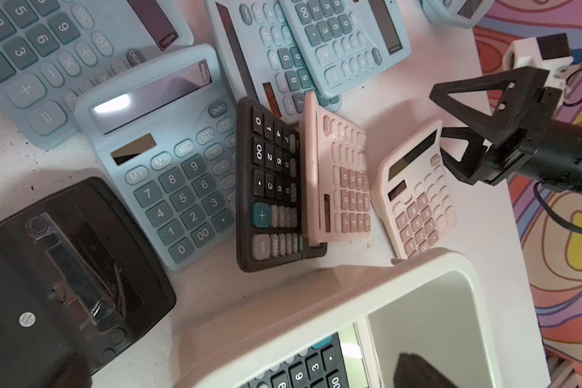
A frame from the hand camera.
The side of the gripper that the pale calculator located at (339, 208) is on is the right.
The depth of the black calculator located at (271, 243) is 22.2 cm.
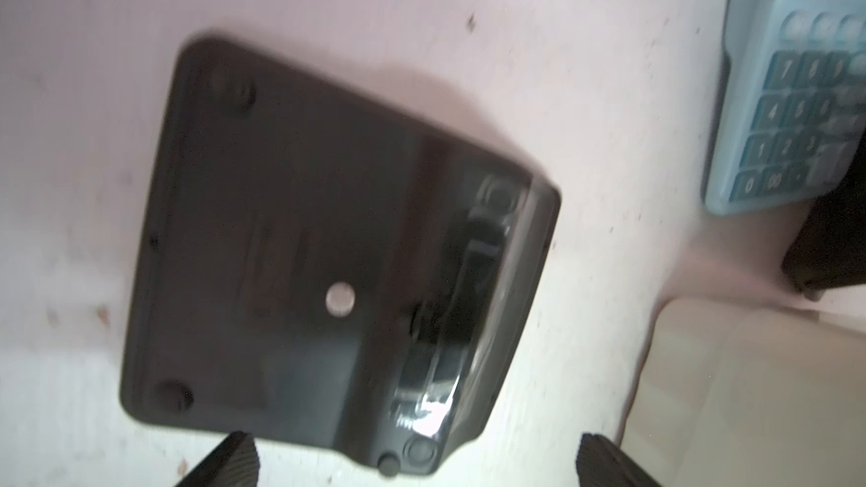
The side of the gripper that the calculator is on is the right.
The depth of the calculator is 15.5 cm.
